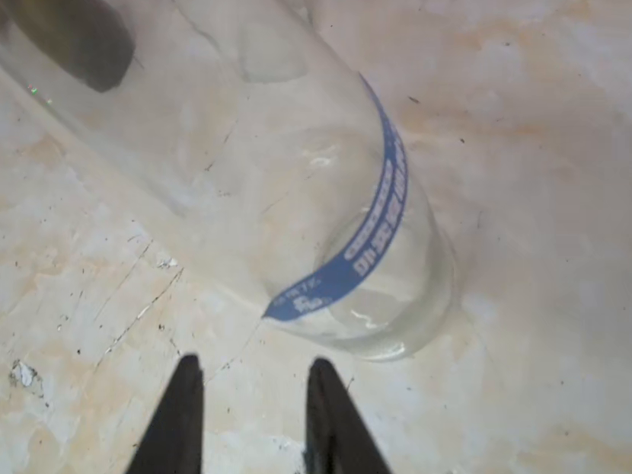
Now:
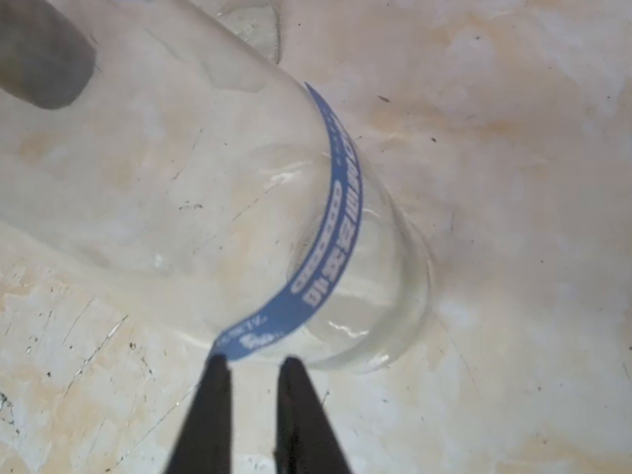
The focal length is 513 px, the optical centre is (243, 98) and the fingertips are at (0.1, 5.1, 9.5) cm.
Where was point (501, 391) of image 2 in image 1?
[523, 383]
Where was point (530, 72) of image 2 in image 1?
[559, 79]
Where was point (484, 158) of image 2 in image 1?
[511, 160]
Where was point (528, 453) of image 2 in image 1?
[548, 443]
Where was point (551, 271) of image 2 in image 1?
[575, 270]
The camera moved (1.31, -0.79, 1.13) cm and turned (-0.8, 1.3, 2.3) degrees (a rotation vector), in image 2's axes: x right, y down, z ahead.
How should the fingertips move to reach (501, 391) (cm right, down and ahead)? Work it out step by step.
Match in image 1: (523, 383)
Lens distortion: small
Corrected for the turn = (523, 383) rotated by (0.8, -1.3, -2.3) degrees = (517, 359)
Parallax in y = 359 − 391 = -32 px
Pixels from centre = 359 − 98 = 261 px
Depth = (focal length × move down − pixels from centre × move ahead) / parallax = (513 × (-0.79) − 261 × 1.13) / (-32) = (-405.27 − 294.93) / (-32) = -700.2 / (-32) = 21.9 cm
Right of the camera ≈ 11.0 cm
Down from the camera ≈ 11.7 cm
Offset = (right, down, depth) − fingertips = (11.0, 11.7, 21.9) − (0.1, 5.1, 9.5) = (10.9, 6.6, 12.4) cm
Between the fingers? no
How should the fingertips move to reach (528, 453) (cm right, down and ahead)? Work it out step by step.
Match in image 1: (548, 443)
Lens distortion: small
Corrected for the turn = (548, 443) rotated by (0.8, -1.3, -2.3) degrees = (543, 416)
Parallax in y = 416 − 453 = -37 px
Pixels from centre = 416 − 98 = 318 px
Depth = (focal length × move down − pixels from centre × move ahead) / parallax = (513 × (-0.79) − 318 × 1.13) / (-37) = (-405.27 − 359.34) / (-37) = -764.61 / (-37) = 20.7 cm
Right of the camera ≈ 11.5 cm
Down from the camera ≈ 13.4 cm
Offset = (right, down, depth) − fingertips = (11.5, 13.4, 20.7) − (0.1, 5.1, 9.5) = (11.4, 8.3, 11.2) cm
Between the fingers? no
